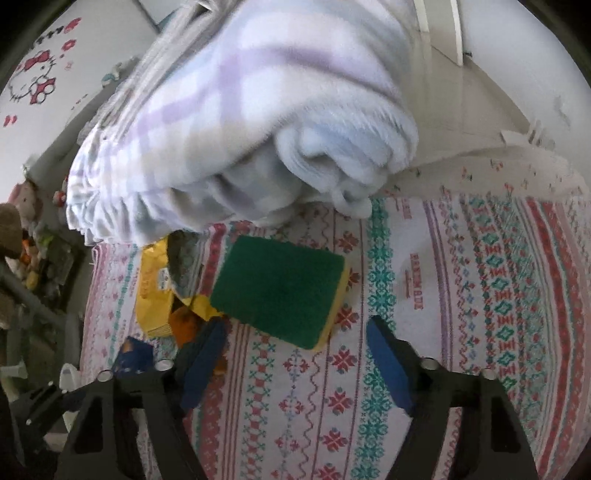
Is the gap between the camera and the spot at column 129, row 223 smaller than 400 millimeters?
yes
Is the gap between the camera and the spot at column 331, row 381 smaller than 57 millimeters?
no
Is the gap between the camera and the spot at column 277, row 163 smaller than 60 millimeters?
no
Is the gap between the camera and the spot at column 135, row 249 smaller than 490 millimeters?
yes
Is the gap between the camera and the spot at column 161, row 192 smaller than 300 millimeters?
yes
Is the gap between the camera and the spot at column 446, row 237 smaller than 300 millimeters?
yes
